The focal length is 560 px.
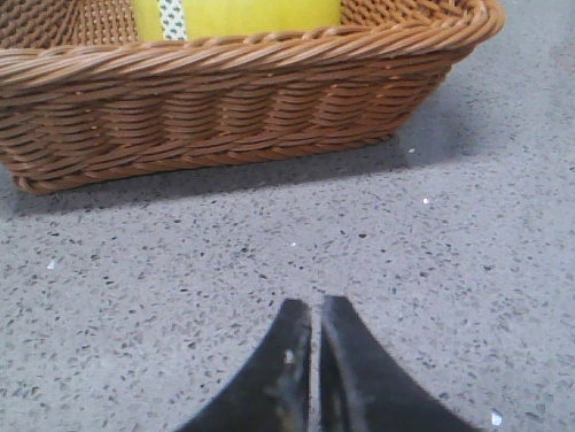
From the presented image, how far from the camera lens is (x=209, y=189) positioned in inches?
9.66

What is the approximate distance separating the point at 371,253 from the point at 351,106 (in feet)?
0.22

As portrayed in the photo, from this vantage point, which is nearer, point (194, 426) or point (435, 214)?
point (194, 426)

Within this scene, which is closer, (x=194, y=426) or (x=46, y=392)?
(x=194, y=426)

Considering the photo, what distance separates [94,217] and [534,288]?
0.17 metres

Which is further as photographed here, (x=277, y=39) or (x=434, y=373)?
(x=277, y=39)

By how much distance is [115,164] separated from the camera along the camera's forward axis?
9.46 inches

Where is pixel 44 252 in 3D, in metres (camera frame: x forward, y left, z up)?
(0.214, 0.089, -0.013)

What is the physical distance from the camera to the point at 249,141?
0.804 feet

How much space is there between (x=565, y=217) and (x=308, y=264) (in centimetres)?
10.6

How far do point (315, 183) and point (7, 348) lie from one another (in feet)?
0.43

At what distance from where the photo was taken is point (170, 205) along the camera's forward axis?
0.774ft

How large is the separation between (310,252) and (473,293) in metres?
0.06

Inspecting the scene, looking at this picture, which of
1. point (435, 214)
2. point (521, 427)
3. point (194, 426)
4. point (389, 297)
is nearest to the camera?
point (194, 426)

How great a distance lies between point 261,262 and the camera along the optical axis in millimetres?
205

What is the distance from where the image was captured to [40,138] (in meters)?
0.22

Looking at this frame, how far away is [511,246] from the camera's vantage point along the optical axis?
8.19 inches

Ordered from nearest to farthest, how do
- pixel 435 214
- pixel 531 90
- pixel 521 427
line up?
pixel 521 427
pixel 435 214
pixel 531 90

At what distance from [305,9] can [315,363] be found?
0.602 ft

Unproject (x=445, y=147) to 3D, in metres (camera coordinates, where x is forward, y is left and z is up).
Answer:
(0.268, -0.076, 0.033)

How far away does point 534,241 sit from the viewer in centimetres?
21.0

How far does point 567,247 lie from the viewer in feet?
0.68

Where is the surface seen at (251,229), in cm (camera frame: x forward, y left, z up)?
(22.2, 1.4, -0.5)
